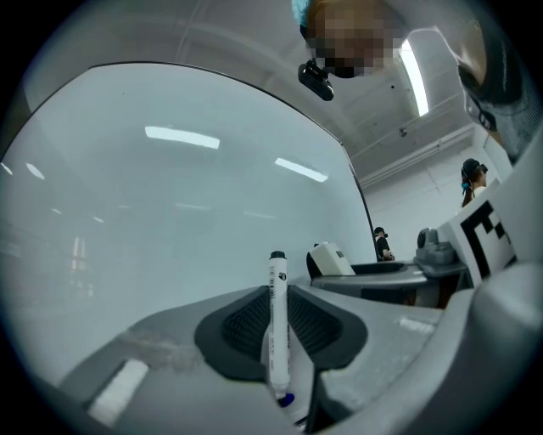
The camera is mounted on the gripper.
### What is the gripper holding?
A white marker.

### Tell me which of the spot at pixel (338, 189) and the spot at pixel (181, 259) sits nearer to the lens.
The spot at pixel (181, 259).

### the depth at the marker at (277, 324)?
9.0 cm.

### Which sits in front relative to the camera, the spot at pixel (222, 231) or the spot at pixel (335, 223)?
The spot at pixel (222, 231).

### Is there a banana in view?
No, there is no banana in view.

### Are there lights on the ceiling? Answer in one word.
Yes

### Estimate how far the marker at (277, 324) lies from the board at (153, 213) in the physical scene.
16.0 cm.

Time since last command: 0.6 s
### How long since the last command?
It has been 0.6 s since the last command.

